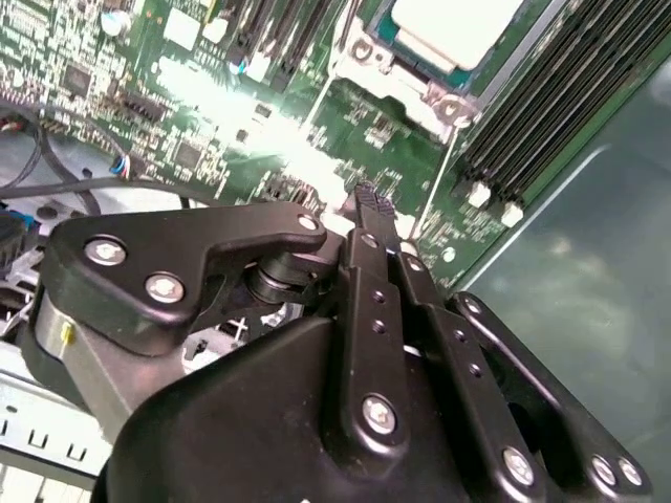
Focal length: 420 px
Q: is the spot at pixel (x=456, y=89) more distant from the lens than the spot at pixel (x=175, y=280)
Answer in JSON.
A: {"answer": true}
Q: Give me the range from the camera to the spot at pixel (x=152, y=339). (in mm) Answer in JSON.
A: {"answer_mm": 67}
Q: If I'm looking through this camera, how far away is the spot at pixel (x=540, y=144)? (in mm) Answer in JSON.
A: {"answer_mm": 195}
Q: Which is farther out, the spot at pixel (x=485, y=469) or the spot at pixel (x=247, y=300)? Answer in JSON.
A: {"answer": "spot at pixel (x=247, y=300)"}
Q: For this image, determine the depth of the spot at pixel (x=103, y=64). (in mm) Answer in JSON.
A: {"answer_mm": 187}
